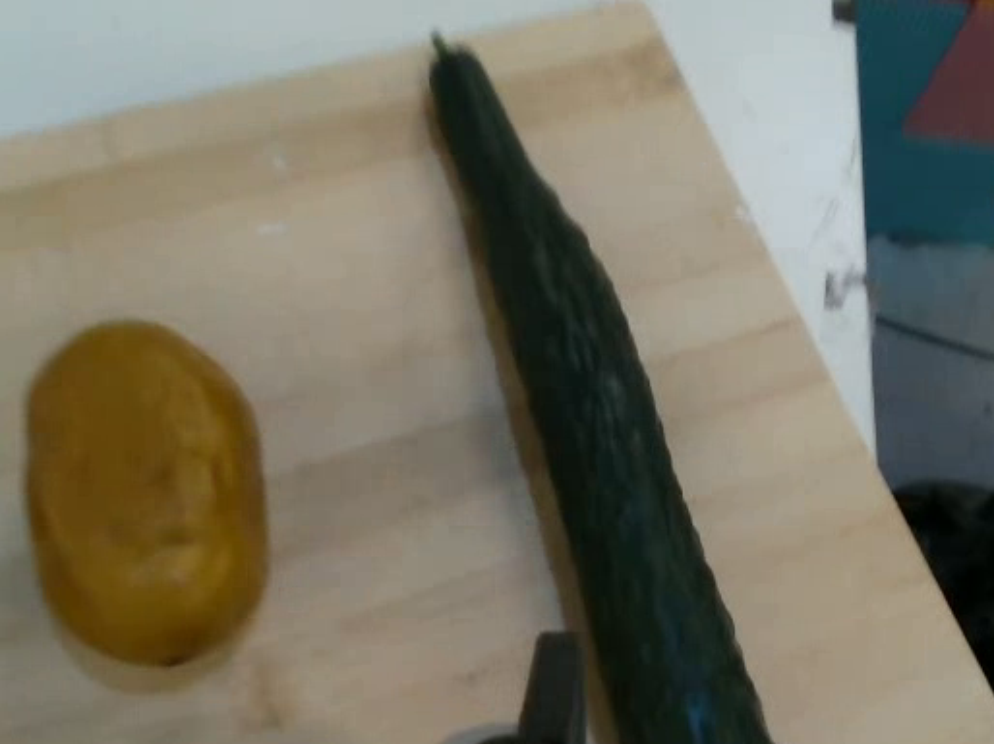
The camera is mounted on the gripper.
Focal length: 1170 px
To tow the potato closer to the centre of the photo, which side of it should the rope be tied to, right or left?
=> Right
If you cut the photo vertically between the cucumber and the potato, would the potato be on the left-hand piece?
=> Yes
